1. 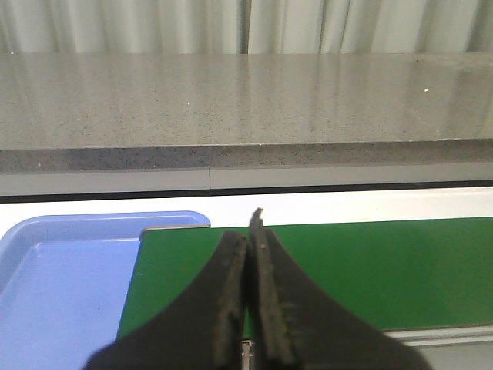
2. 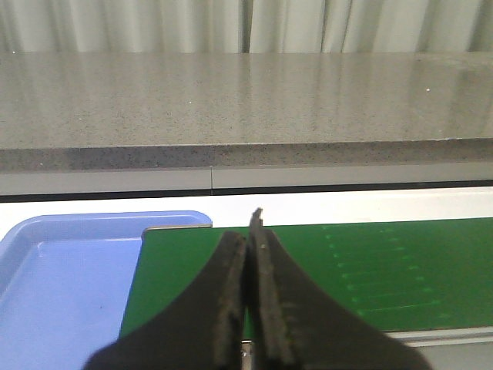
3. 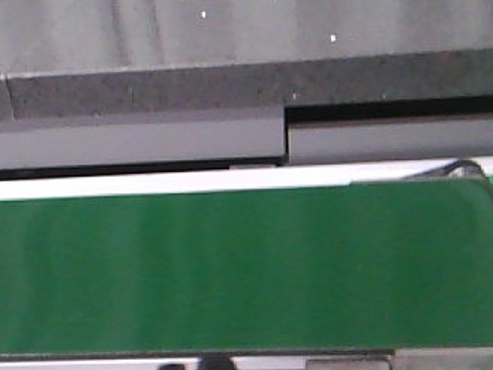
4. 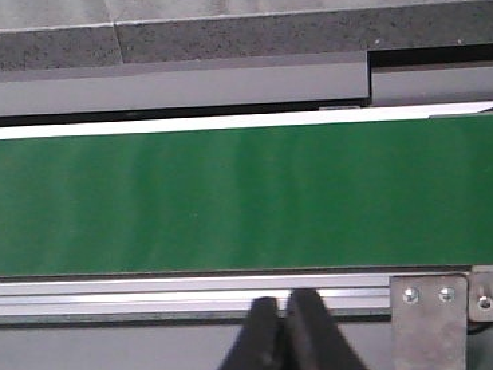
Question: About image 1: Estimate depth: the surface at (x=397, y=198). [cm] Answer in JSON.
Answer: {"result_cm": 62}

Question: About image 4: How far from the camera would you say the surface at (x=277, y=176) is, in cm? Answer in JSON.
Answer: {"result_cm": 36}

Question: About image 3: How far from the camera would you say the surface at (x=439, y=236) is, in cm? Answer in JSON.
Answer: {"result_cm": 36}

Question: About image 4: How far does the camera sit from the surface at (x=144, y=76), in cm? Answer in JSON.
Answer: {"result_cm": 58}

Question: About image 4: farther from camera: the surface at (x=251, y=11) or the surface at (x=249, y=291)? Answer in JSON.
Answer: {"result": "surface at (x=251, y=11)"}

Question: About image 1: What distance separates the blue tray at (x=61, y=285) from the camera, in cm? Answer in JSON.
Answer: {"result_cm": 44}

